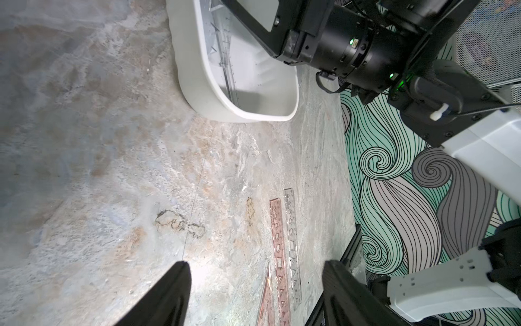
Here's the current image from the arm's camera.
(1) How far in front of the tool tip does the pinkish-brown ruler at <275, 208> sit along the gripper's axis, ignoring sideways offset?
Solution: 19 centimetres
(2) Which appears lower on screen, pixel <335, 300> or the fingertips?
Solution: pixel <335, 300>
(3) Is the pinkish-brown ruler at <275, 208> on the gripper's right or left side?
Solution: right
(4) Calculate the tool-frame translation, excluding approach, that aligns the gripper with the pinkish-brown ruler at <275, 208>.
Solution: right 3 centimetres, then down 12 centimetres
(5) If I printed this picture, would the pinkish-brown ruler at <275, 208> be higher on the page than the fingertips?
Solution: yes
